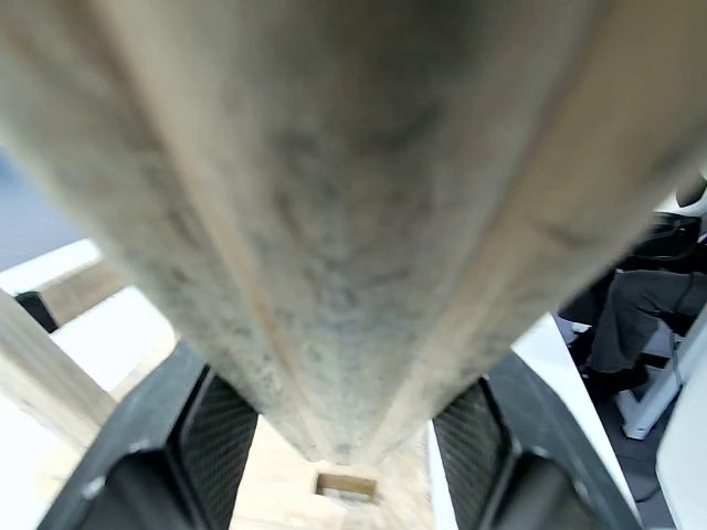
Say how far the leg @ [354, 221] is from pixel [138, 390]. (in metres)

The distance is about 0.052 metres.

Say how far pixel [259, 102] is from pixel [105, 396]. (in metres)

The distance is about 0.211 metres.

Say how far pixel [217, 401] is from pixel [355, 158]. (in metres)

The distance is about 0.053 metres.

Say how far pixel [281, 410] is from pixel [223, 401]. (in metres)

The distance is about 0.014 metres.

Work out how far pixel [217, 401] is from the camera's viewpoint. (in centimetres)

Somewhere near 6.4 centimetres.

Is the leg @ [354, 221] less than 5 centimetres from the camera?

Yes

